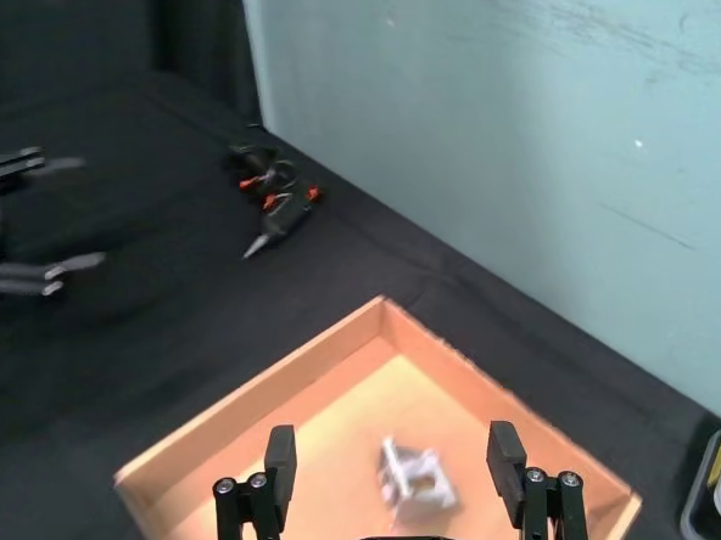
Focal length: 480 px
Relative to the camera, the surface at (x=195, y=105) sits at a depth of 62.5 centimeters.
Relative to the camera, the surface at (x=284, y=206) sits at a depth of 44.7 centimeters.
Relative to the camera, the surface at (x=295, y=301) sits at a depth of 39.6 centimeters.
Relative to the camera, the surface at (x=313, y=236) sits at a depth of 45.4 centimeters.
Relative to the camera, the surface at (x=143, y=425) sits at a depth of 31.0 centimeters.
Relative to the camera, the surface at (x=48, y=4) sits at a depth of 66.5 centimeters.
